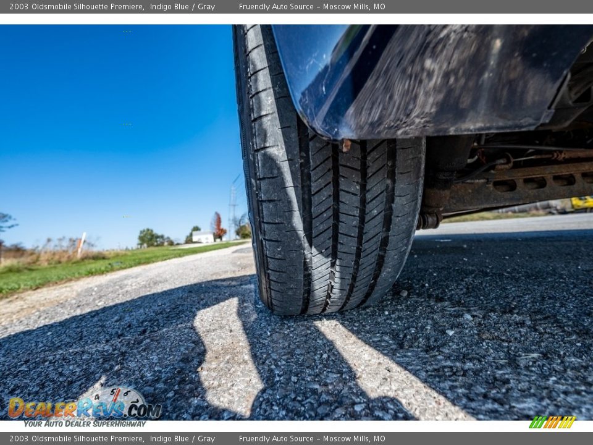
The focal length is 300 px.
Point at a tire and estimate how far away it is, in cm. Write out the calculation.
Pixel: (319, 196)
Opposite edges: (240, 25), (369, 302)
Apparent size = √((369 − 240)² + (302 − 25)²) = 306 px
True size ≈ 40.0 cm
Distance from the camera = focal length × true size / apparent size = 300 × 40.0 / 306 = 39.2 cm
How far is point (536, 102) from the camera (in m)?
0.25
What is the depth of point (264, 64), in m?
0.35
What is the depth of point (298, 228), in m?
0.40
